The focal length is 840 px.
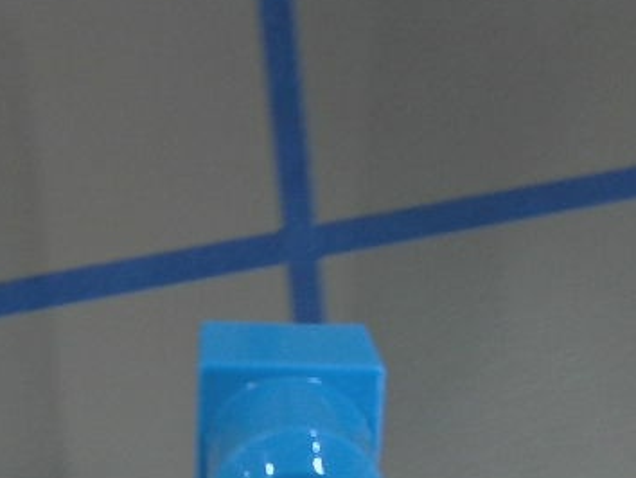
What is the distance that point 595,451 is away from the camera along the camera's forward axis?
11.53 inches

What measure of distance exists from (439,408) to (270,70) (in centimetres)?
12.0

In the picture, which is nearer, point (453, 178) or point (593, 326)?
point (453, 178)

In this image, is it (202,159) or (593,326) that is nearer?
(202,159)

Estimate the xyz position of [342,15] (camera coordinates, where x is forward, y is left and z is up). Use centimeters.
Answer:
(24.1, -0.7, 6.4)

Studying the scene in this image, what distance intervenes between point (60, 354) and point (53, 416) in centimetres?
1.9

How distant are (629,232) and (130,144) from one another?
16.1 centimetres

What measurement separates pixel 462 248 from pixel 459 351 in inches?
1.30

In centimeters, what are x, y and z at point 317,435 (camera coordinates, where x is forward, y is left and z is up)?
(12.7, 0.0, -2.9)

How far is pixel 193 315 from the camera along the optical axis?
0.812 feet

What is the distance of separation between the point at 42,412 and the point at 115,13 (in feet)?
0.386

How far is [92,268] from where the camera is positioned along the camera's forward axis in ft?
0.776

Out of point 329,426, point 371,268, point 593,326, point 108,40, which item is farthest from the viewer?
point 593,326

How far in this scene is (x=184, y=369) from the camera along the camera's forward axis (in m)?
0.250

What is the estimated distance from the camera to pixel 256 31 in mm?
235

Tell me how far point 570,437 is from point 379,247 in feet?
0.311

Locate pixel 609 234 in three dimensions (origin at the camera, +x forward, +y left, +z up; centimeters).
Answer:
(27.8, -9.2, 0.2)

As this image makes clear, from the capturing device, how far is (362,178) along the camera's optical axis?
25.2cm

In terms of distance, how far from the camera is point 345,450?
0.128m

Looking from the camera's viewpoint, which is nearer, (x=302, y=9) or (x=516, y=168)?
(x=302, y=9)

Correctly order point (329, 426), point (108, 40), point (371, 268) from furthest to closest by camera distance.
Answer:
1. point (371, 268)
2. point (108, 40)
3. point (329, 426)

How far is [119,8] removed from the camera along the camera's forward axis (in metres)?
0.224

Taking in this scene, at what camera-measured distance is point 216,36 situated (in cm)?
23.3
